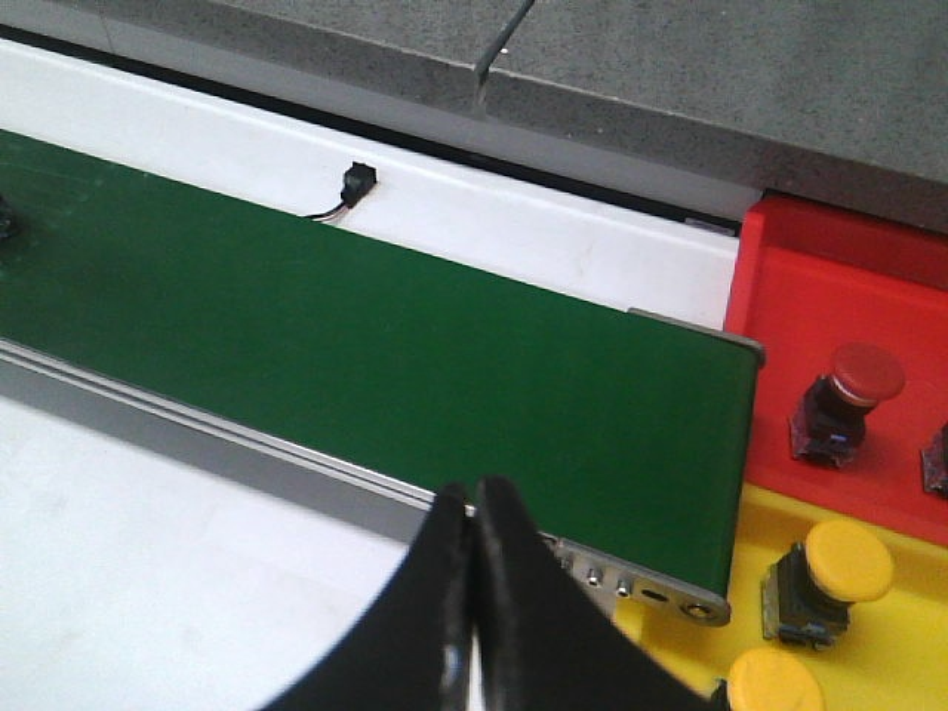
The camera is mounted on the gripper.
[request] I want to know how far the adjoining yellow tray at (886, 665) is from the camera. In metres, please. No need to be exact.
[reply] 0.37
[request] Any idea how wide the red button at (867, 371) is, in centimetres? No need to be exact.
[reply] 4
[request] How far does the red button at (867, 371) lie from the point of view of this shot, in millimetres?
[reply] 390
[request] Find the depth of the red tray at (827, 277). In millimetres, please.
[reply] 542
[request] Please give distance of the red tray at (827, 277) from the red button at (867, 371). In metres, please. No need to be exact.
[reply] 0.17
